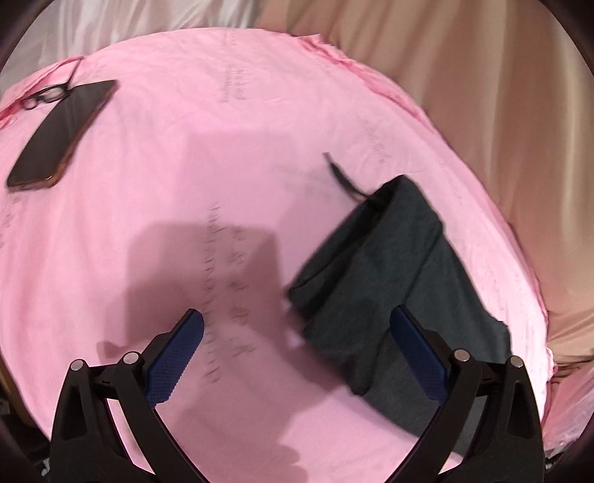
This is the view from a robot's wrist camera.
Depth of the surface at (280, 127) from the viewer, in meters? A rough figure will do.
0.21 m
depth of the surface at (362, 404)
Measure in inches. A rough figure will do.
5 in
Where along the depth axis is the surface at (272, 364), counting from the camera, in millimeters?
116 mm
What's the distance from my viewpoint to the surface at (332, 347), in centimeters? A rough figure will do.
12 cm
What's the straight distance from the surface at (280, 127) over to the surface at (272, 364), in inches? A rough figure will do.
8 in
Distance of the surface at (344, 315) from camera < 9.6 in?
Yes
